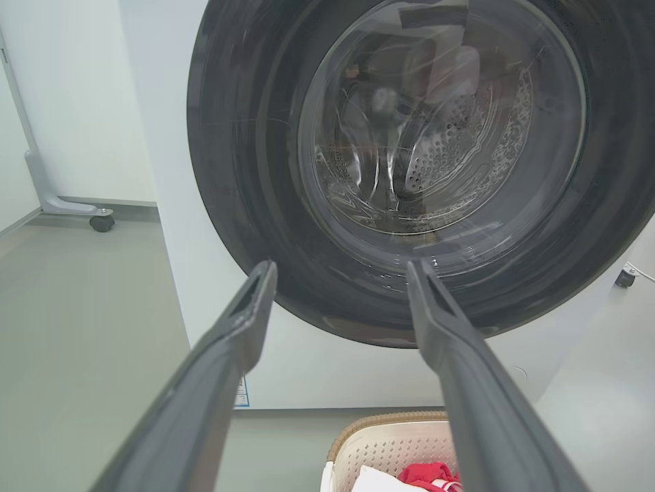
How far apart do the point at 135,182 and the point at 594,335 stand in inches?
55.02

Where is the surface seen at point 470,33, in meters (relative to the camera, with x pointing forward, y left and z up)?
(0.301, -0.130, 0.194)

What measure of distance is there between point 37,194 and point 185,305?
36.31 inches

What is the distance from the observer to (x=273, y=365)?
1.714 feet

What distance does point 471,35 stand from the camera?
0.303m

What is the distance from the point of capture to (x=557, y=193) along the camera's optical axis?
0.378 meters

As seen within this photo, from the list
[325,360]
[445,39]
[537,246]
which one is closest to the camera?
[445,39]

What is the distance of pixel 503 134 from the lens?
1.221ft

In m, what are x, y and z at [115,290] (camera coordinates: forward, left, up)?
(0.852, 0.537, -0.111)

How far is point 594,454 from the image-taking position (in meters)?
0.562

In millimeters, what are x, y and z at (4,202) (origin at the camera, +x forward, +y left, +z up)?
(898, 873, 118)

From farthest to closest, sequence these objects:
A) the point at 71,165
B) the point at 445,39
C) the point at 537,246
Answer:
the point at 71,165 > the point at 537,246 > the point at 445,39

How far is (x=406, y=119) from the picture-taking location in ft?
1.196

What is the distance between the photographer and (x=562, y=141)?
354 millimetres

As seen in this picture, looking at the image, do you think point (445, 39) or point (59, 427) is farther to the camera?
point (59, 427)

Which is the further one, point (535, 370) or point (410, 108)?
point (535, 370)

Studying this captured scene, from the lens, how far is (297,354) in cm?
51.0

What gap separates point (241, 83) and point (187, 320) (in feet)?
1.086

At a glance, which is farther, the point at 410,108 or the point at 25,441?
the point at 25,441

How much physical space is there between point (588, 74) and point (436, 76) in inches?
5.55

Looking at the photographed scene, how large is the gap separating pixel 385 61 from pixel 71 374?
766 millimetres

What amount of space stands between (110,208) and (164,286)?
0.491 m

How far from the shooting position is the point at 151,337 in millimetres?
738
